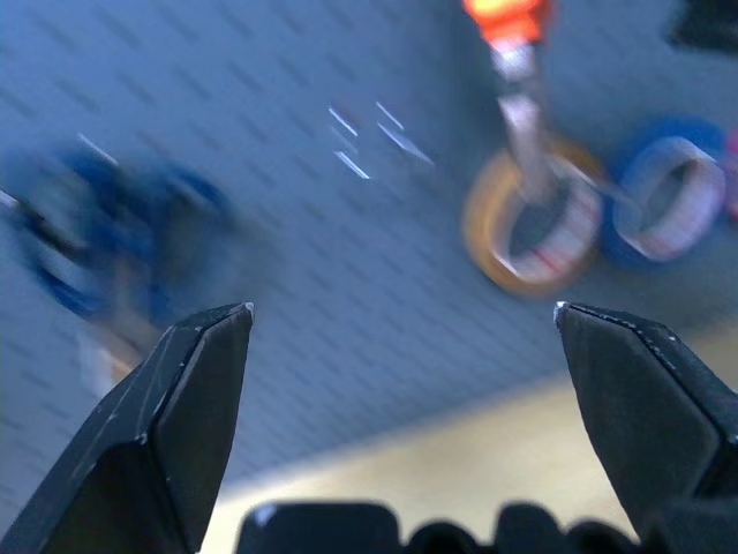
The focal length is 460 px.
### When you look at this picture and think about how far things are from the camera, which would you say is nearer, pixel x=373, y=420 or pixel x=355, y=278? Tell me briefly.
Pixel x=355, y=278, by the look of it.

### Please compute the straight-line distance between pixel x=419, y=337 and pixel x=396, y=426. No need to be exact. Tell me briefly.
About 4 inches, straight-line.

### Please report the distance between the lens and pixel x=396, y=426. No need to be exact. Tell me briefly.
Roughly 15 inches.

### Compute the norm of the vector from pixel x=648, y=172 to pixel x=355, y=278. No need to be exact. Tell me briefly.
Roughly 8 inches in a straight line.

